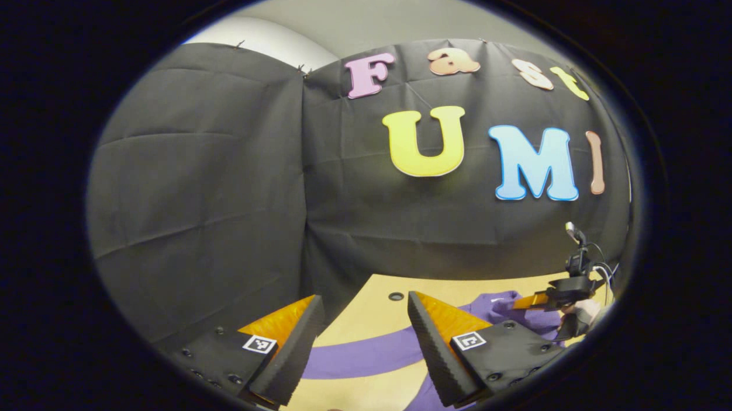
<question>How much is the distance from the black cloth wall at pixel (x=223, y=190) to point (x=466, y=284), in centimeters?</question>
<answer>Approximately 115.5 centimeters</answer>
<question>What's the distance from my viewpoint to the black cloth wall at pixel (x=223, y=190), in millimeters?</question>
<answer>Approximately 631 millimeters</answer>
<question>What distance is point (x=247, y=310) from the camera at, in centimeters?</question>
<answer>Approximately 59.4 centimeters</answer>
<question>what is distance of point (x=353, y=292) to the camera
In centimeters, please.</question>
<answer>Approximately 96.3 centimeters</answer>
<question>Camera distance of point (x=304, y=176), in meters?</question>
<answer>Approximately 1.134 meters</answer>
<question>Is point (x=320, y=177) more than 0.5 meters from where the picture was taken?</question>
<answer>Yes</answer>
